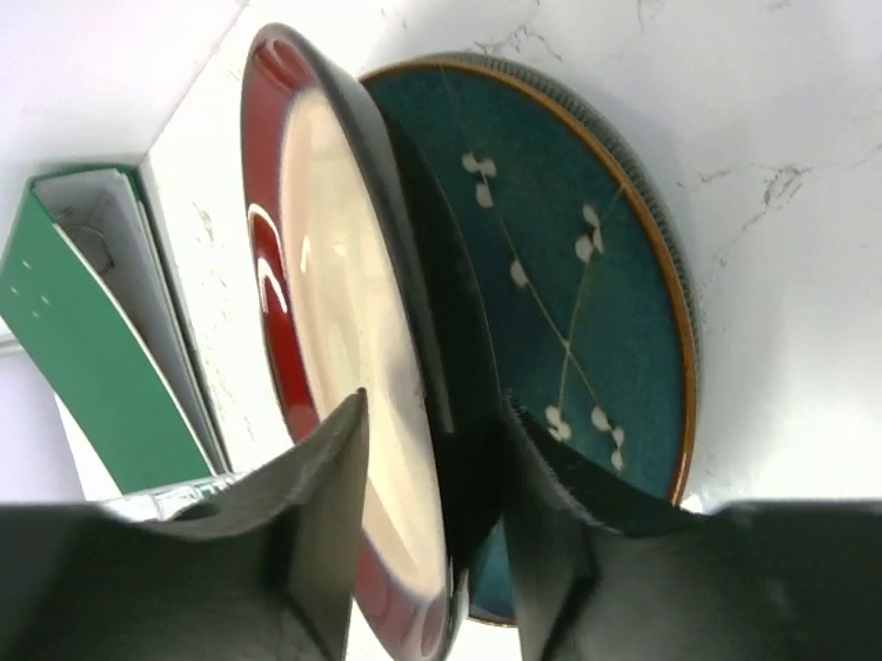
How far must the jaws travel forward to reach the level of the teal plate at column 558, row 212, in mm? About 48 mm
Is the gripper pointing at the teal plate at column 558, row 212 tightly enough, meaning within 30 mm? No
